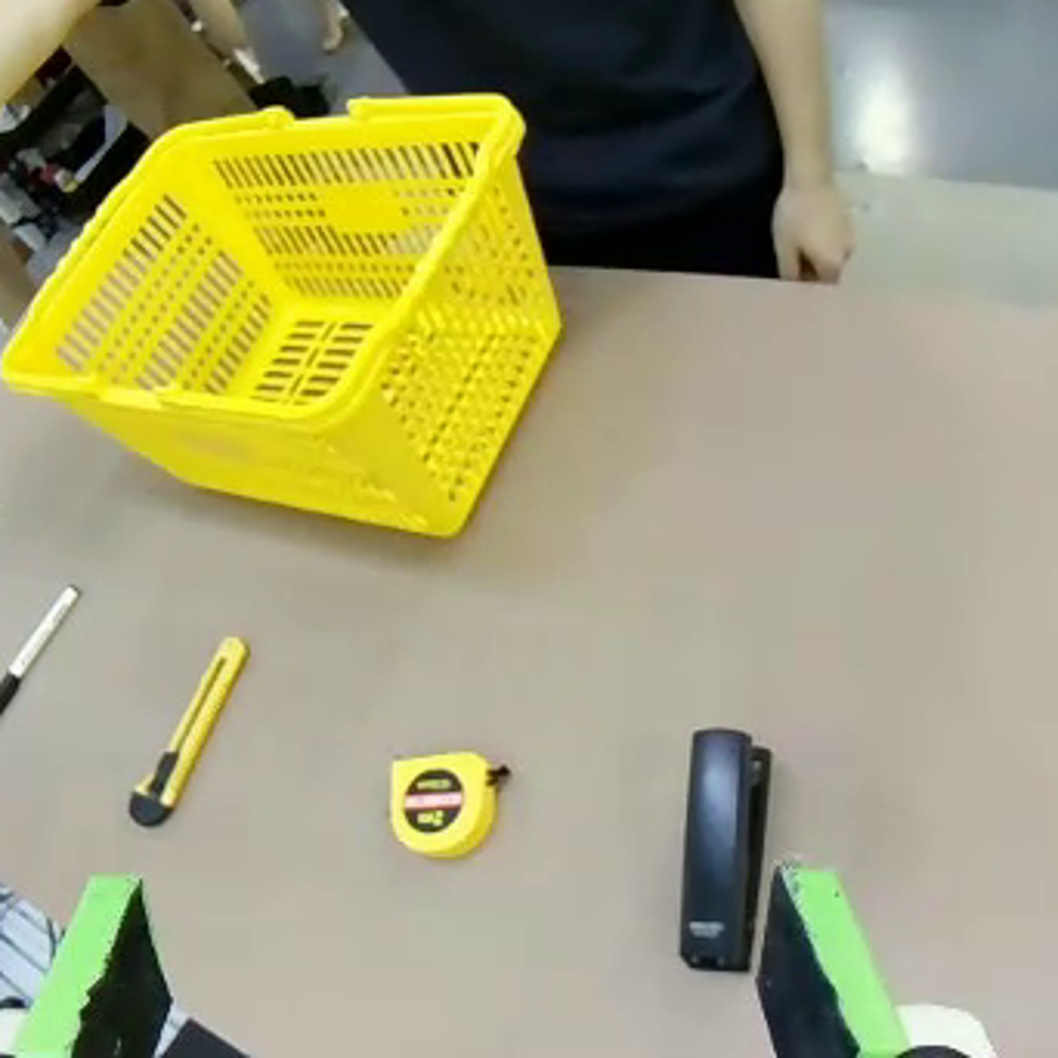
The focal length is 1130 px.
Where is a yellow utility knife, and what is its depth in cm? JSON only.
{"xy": [187, 725], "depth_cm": 75.0}
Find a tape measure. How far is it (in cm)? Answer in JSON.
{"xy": [443, 802], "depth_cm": 62.2}
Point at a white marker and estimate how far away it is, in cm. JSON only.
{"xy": [29, 657], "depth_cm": 87.9}
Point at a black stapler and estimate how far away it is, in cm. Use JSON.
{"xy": [722, 846], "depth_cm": 51.3}
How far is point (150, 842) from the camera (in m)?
0.729
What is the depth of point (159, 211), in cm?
84.6
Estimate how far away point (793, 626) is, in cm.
60.6
